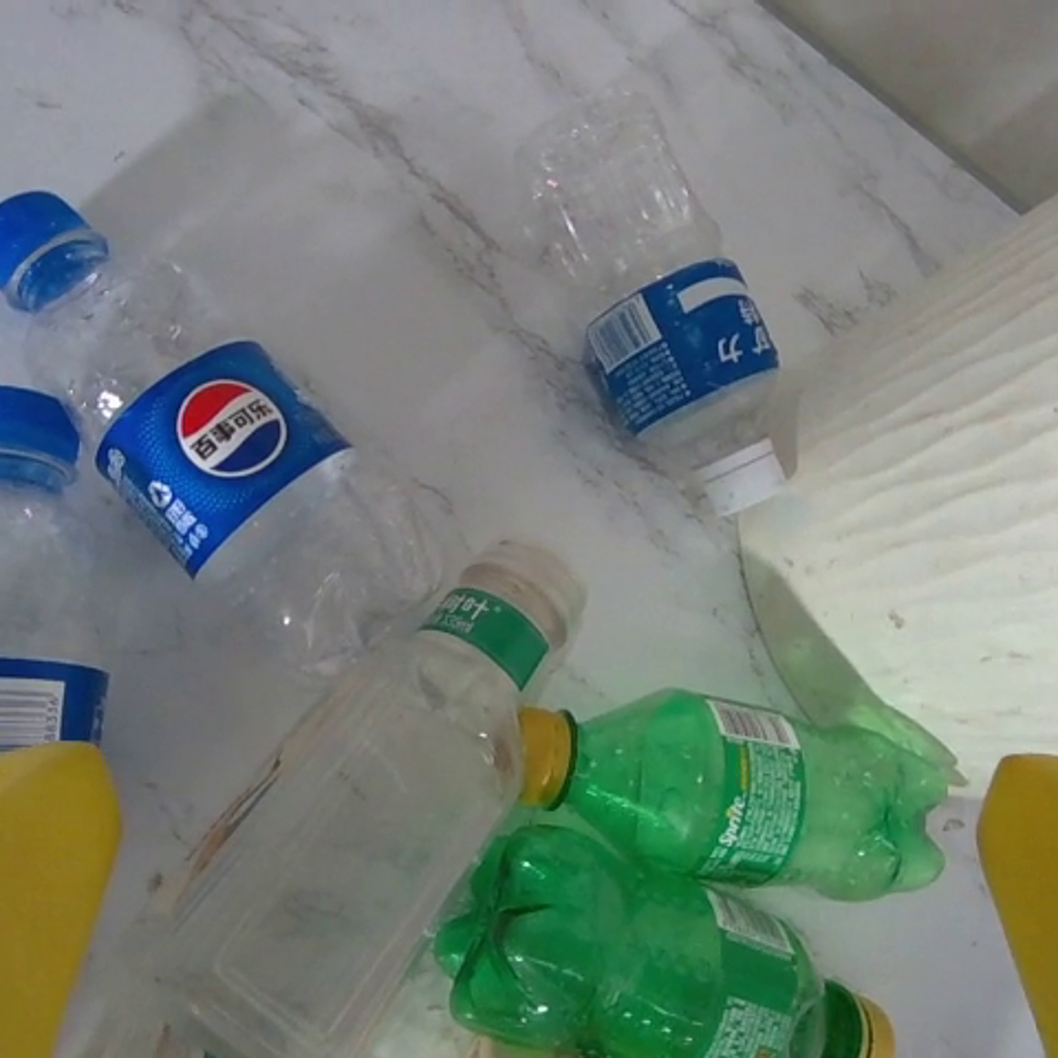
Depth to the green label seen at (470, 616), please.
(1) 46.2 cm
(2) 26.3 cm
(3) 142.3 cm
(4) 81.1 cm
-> 2
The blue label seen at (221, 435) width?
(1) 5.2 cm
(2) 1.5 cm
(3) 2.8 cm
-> 1
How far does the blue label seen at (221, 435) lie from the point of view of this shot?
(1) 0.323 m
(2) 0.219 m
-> 2
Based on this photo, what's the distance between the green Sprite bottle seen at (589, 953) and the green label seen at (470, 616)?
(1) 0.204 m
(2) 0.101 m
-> 2
